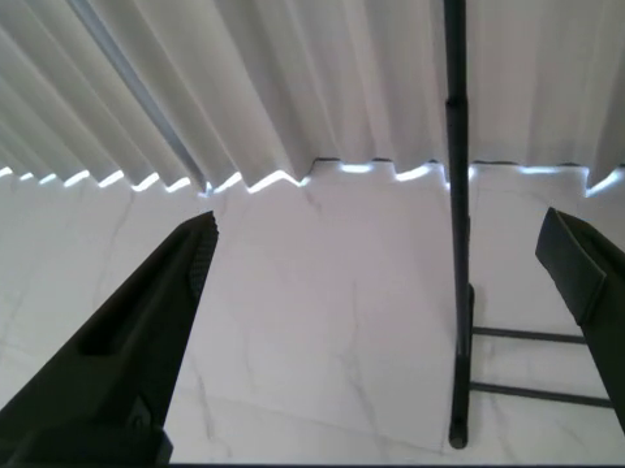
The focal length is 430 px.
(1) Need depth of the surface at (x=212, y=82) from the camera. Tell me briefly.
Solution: The distance between the lens and the surface at (x=212, y=82) is 1.30 m.
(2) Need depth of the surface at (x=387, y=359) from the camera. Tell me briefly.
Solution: The distance between the lens and the surface at (x=387, y=359) is 1.07 m.
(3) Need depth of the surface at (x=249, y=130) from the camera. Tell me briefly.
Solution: The distance between the lens and the surface at (x=249, y=130) is 1.43 m.
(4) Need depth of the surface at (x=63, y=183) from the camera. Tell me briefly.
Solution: The distance between the lens and the surface at (x=63, y=183) is 1.95 m.
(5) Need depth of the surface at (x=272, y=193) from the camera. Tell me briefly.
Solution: The distance between the lens and the surface at (x=272, y=193) is 1.56 m.
